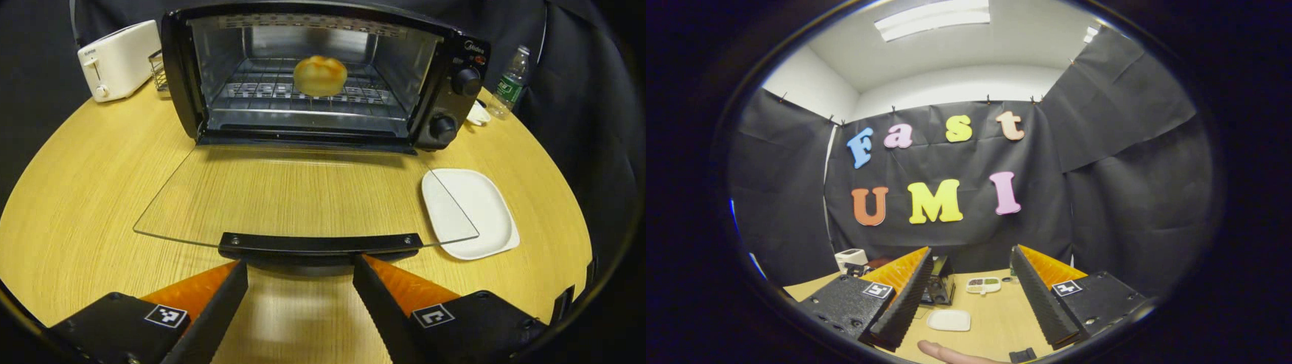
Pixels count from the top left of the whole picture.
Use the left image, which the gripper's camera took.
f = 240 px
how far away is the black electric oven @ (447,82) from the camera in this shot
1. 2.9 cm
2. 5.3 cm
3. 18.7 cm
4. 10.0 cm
3.
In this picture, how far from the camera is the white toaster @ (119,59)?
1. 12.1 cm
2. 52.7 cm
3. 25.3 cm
3.
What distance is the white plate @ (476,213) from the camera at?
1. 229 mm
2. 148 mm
1.
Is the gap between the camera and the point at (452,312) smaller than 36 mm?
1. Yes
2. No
2.
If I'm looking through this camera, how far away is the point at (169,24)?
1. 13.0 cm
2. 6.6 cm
1.
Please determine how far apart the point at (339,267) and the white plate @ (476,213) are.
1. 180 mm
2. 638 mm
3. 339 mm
1.
